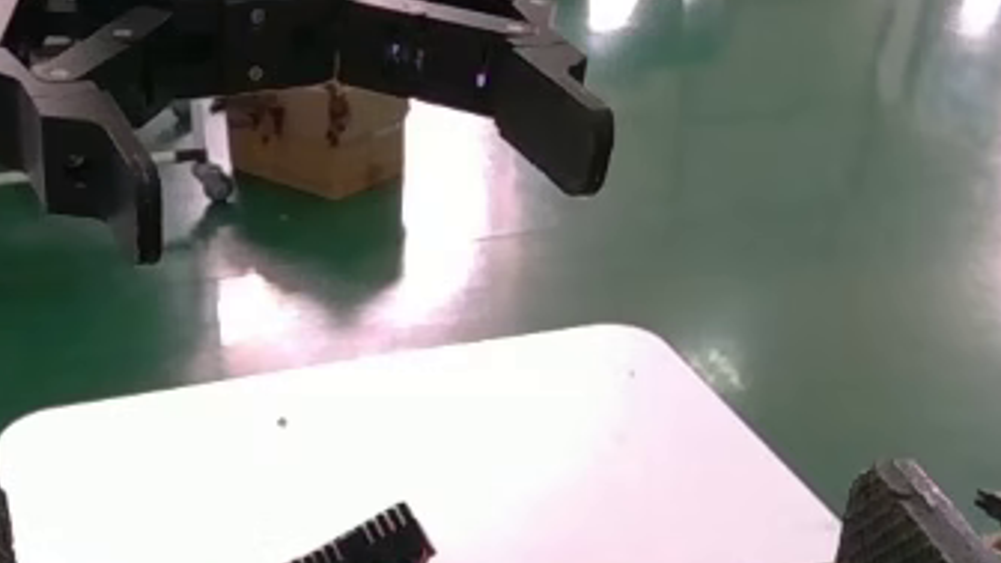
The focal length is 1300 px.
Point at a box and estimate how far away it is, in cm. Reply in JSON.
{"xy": [311, 135], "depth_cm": 302.3}
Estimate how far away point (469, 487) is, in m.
0.976
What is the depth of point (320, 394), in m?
1.085
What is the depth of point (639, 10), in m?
4.365
